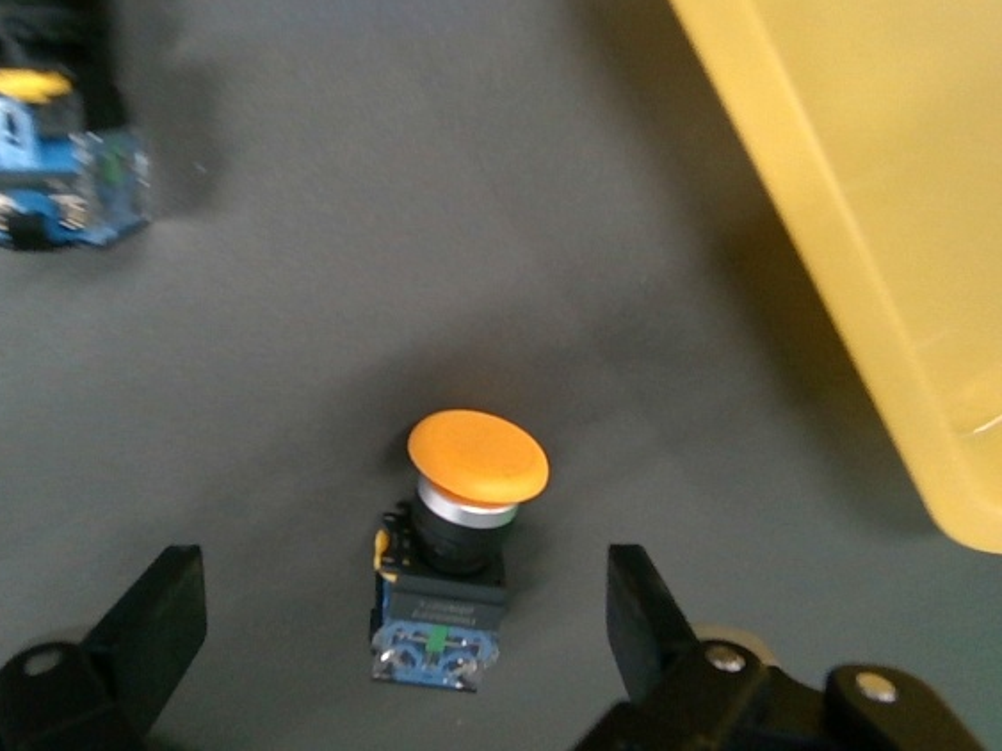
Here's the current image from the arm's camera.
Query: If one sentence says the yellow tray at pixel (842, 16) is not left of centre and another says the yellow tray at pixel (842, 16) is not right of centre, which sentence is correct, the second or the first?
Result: The first.
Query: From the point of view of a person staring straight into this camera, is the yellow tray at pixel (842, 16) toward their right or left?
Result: Left.
